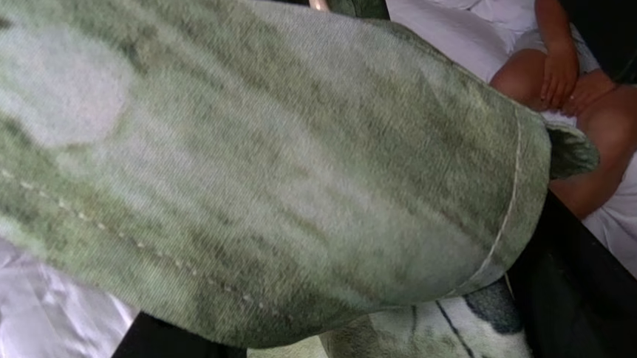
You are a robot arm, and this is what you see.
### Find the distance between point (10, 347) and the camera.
around 44.5 centimeters

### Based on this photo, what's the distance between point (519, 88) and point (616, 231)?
around 43.1 centimeters

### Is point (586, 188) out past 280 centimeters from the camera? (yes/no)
no

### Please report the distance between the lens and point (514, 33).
around 142.5 centimeters

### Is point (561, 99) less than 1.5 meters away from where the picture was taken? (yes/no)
yes

